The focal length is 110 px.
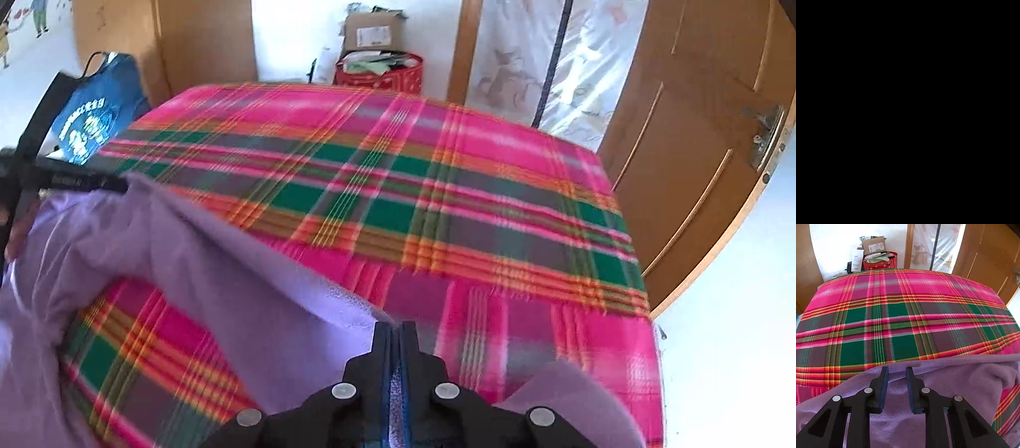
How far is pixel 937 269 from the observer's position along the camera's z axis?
1.36 m

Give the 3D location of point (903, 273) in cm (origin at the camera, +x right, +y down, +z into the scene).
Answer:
(-1.1, -18.4, 27.7)

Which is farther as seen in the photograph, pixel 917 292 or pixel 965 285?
pixel 965 285

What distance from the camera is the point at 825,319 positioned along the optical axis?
16.1 cm

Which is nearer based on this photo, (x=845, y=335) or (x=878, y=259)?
(x=845, y=335)

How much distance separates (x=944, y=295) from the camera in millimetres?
239

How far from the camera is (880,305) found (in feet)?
0.63

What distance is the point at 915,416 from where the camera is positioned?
0.10m

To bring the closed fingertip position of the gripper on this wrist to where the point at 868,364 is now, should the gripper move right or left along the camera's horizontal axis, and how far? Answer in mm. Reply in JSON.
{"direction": "left", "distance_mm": 41}

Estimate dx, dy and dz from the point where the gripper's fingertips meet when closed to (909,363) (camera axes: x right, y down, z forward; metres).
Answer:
(0.014, -0.010, -0.003)

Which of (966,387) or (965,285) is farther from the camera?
(965,285)

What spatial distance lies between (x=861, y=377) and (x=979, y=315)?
11.16 inches

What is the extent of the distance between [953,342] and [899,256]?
1.10 meters

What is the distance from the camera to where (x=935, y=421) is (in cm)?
4.4

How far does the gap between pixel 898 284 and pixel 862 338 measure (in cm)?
16.4

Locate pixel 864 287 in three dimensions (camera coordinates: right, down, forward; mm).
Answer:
(-102, -122, 224)

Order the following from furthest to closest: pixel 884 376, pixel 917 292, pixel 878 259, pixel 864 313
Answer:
pixel 878 259 > pixel 917 292 > pixel 864 313 > pixel 884 376

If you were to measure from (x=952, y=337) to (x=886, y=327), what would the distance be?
0.11 m

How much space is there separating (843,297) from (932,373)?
0.24 metres

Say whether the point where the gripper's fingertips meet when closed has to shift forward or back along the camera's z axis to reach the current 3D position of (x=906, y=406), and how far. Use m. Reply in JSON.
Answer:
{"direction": "back", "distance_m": 0.022}

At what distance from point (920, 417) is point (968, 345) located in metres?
0.14

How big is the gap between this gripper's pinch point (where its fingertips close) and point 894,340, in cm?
4.7

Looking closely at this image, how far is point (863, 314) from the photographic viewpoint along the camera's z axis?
0.576 feet

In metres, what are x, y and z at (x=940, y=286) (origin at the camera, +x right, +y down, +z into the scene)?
(0.092, -0.138, 0.262)

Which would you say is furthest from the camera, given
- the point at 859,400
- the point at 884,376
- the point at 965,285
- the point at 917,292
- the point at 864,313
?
the point at 965,285

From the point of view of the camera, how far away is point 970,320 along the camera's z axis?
0.677 feet

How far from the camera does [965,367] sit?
143mm
